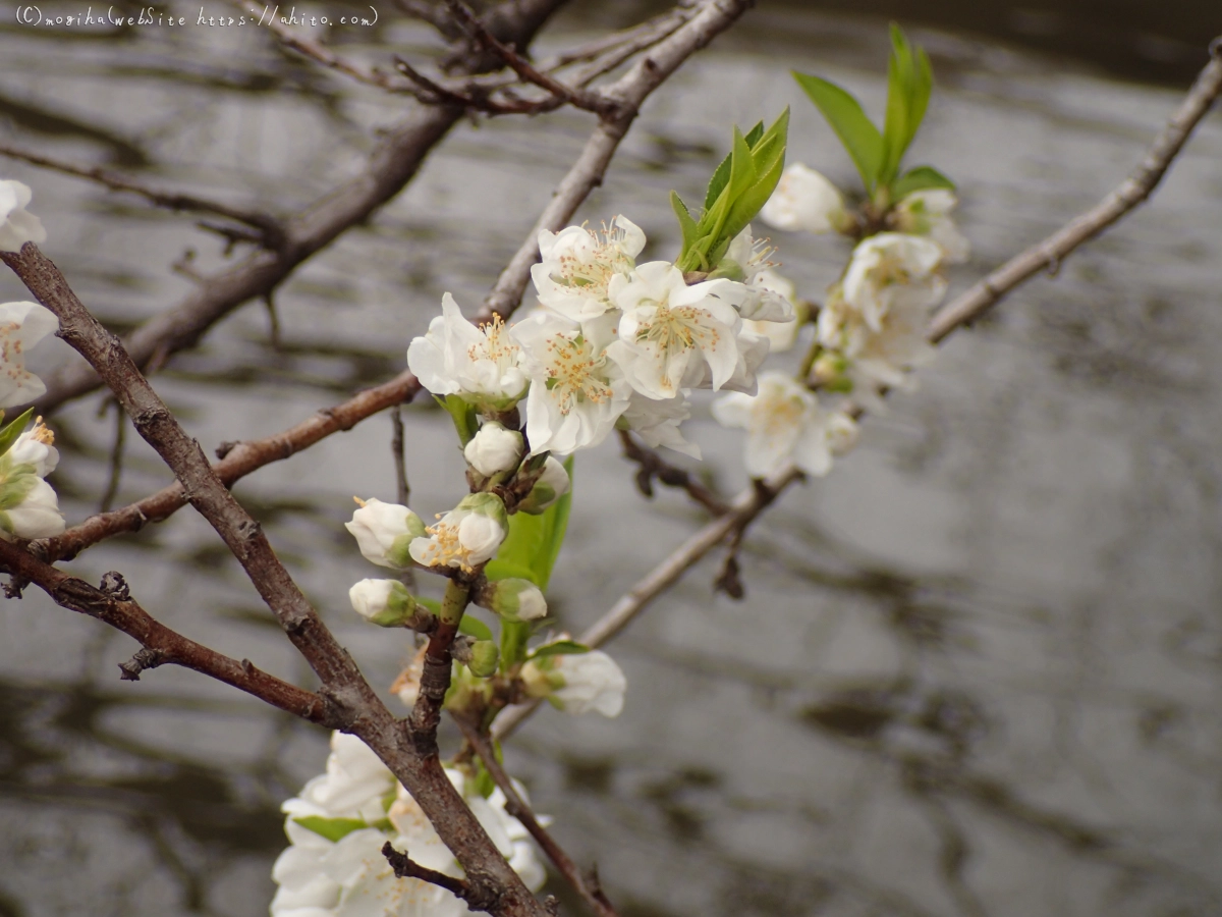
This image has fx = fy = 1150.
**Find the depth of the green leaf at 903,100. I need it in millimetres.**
About 240mm.

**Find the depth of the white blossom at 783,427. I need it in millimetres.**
About 265mm.

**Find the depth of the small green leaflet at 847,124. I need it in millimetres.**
About 241mm.

